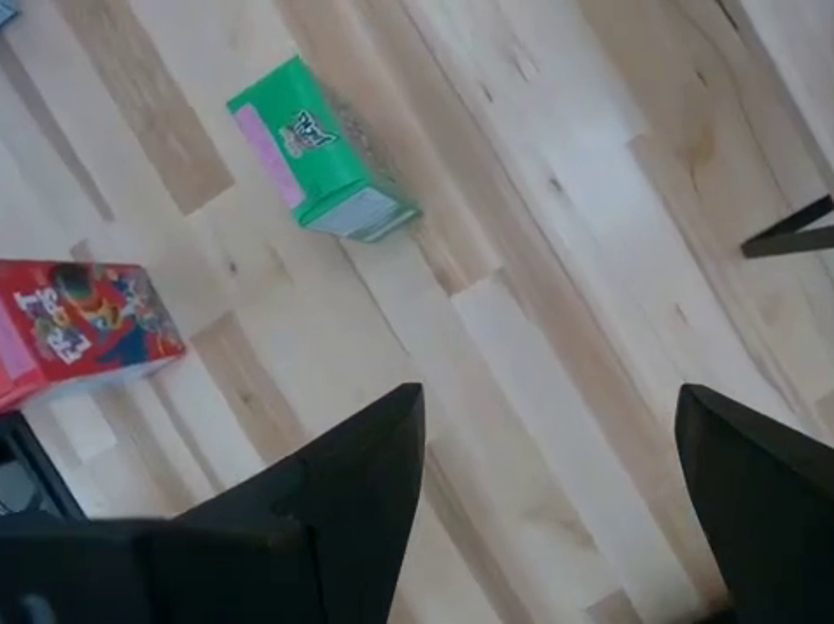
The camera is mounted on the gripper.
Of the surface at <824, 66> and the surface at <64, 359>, the surface at <64, 359> is lower.
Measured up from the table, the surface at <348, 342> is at 0.0cm.
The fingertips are 28.1cm off the table.
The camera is 38.9cm above the table.
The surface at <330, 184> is 12.4cm above the table.
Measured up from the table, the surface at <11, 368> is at 12.4cm.
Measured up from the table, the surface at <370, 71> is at 0.0cm.
